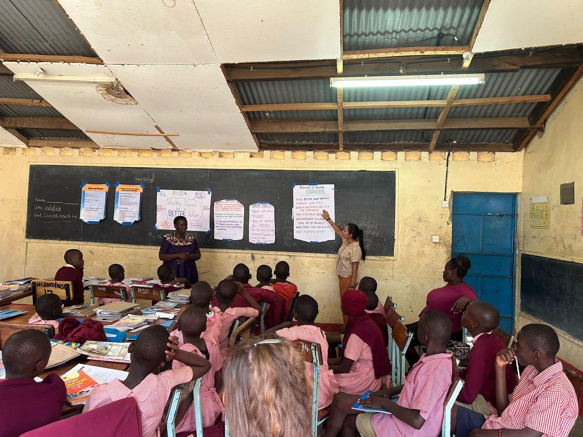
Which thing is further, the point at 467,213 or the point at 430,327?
the point at 467,213

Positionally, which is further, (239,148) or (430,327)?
(239,148)

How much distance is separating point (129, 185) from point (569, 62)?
5.25 m

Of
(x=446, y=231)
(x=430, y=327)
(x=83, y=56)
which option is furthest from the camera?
(x=446, y=231)

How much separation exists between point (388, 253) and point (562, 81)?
250cm

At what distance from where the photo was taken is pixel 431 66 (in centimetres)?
338

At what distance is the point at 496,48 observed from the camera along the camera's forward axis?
2988mm

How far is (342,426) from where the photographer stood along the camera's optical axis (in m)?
2.07

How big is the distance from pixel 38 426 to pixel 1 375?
60 cm

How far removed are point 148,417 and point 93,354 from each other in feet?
2.48

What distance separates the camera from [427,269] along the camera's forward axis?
4.68 meters

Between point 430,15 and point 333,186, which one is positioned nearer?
point 430,15

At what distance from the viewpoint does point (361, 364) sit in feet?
7.58

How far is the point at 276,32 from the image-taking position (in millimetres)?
2910

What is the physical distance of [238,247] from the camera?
199 inches

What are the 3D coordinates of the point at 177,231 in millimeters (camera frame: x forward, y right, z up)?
(4445, -1351, -150)

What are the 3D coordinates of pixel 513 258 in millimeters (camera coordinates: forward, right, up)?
(4613, 2748, -497)

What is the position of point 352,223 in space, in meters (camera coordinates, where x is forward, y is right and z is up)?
(4.58, 0.75, -0.06)

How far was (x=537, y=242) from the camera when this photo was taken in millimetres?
4145

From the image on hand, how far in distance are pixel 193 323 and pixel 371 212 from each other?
3.32m

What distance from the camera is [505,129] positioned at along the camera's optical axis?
429 cm

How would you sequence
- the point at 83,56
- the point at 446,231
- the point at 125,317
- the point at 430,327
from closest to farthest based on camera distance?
the point at 430,327, the point at 125,317, the point at 83,56, the point at 446,231

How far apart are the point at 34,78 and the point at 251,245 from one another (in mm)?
2985
